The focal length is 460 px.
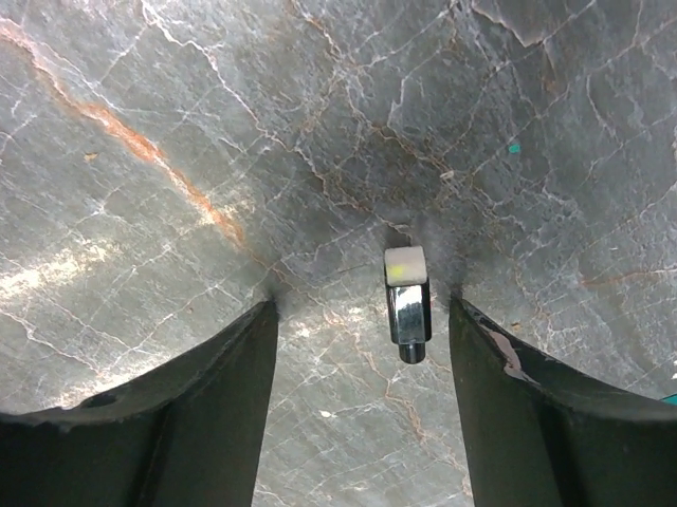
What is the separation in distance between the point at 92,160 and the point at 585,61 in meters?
0.13

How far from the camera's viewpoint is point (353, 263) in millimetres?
141

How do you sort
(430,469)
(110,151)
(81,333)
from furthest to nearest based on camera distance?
(430,469), (81,333), (110,151)

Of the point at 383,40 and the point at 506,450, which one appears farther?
the point at 383,40

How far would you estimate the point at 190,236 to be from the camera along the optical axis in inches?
5.45

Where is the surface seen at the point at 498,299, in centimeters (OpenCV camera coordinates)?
(5.2, 1.5, 14.5)

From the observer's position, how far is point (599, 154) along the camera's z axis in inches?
4.66

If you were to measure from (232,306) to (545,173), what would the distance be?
10.4cm

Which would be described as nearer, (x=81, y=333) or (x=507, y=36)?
(x=507, y=36)

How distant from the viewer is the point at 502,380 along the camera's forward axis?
8.4cm

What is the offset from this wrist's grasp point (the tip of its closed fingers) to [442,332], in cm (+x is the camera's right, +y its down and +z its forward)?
(2.8, 0.8, 0.5)

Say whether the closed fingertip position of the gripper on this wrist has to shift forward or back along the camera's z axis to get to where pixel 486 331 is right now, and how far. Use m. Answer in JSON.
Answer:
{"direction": "back", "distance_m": 0.040}

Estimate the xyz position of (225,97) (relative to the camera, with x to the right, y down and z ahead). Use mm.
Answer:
(-28, -39, 116)

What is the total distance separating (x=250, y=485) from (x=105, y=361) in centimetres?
8.4

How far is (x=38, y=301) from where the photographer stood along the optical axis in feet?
0.51

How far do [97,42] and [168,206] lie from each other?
0.04m

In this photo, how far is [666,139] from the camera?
11.5cm

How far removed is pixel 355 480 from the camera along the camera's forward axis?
0.660ft

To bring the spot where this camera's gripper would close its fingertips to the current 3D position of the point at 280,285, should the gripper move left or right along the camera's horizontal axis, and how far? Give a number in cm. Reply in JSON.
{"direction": "left", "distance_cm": 2.5}

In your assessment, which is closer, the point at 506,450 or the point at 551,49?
the point at 506,450

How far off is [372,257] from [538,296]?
0.06 metres

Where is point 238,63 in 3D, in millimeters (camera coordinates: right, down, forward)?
(-24, -46, 112)

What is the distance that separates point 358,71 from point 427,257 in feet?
0.19

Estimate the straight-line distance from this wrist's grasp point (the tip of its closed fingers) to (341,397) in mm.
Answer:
43

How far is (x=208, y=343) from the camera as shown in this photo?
0.11 m

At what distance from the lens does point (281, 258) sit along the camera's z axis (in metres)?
0.14

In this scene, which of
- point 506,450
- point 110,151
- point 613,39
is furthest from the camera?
point 110,151
